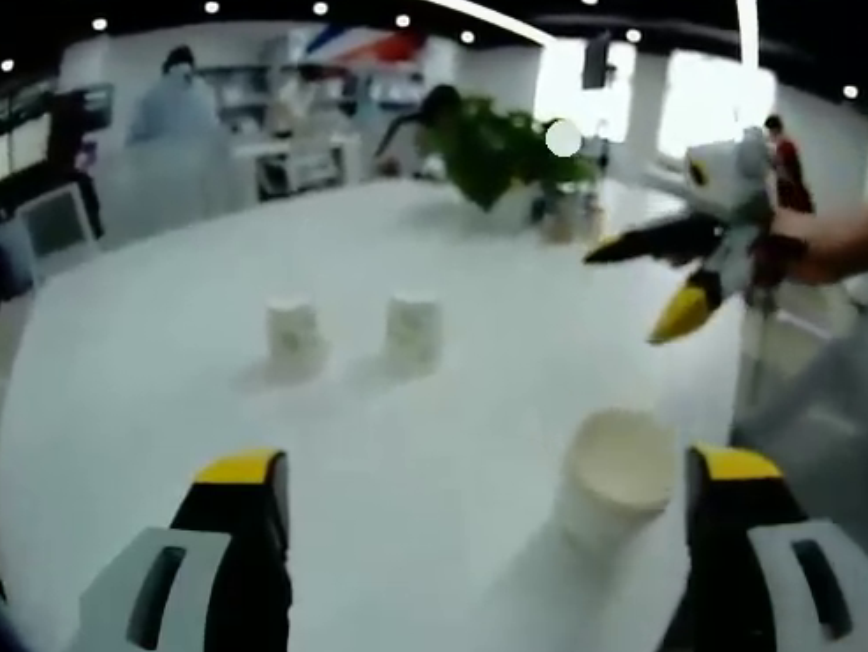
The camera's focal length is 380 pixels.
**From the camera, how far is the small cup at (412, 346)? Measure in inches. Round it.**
15 in.

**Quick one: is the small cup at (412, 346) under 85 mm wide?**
Yes

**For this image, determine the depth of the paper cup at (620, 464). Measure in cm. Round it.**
I'd say 18 cm.

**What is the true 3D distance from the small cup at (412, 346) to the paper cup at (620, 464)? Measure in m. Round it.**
Around 0.24 m, point to point.

